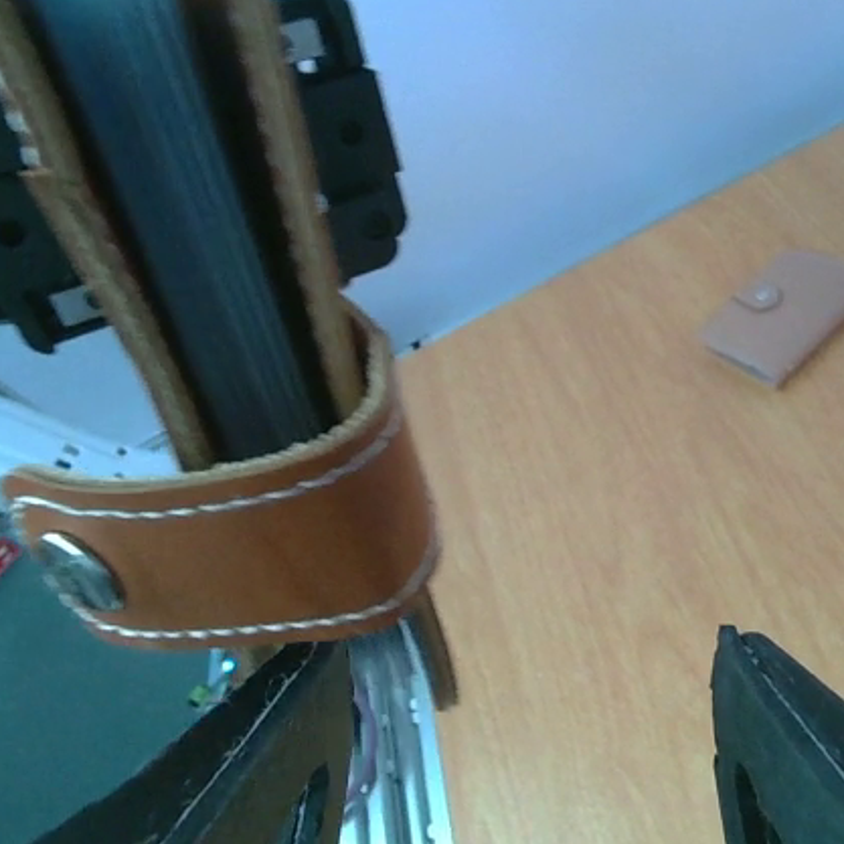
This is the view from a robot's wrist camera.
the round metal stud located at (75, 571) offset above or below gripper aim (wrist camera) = Up: 2.7 centimeters.
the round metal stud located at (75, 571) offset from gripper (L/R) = Left: 4.1 centimeters.
